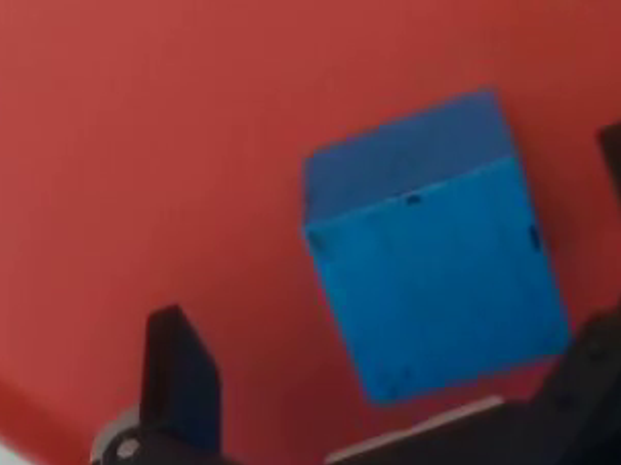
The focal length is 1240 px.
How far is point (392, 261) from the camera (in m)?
0.246
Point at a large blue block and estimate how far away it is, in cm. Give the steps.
Location: (423, 234)
Edges: (322, 281), (534, 217)
Span in the image = sqrt((534 - 322)^2 + (281 - 217)^2) = 221 px
True span: about 4.3 cm
Distance from the camera = focal length * true span / span in the image = 1240 * 4.3 / 221 = 24.1 cm
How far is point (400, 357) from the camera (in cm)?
26.0
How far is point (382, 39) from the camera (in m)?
0.302
